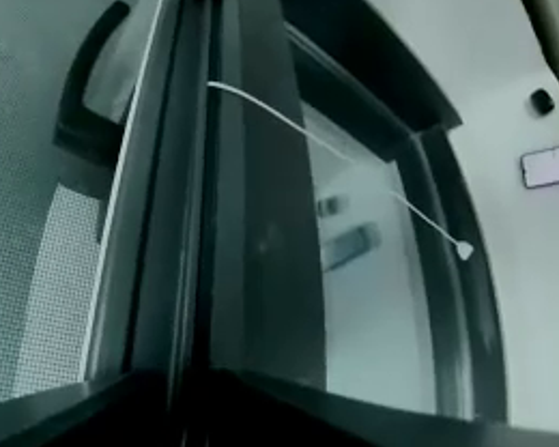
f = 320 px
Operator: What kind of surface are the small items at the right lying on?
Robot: A plain, pale surface
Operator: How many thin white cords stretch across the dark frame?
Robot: Just one
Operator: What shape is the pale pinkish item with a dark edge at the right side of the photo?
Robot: Rectangular
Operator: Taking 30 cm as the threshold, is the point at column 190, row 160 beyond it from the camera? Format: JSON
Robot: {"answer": false}
